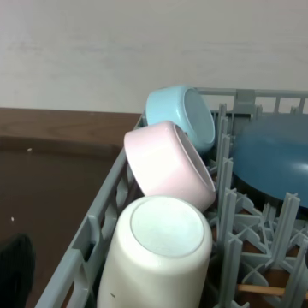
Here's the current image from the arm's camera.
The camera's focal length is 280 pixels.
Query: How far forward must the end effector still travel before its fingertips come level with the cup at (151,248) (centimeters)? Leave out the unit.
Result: 4.1
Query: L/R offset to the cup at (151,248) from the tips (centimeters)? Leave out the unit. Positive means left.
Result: +0.8
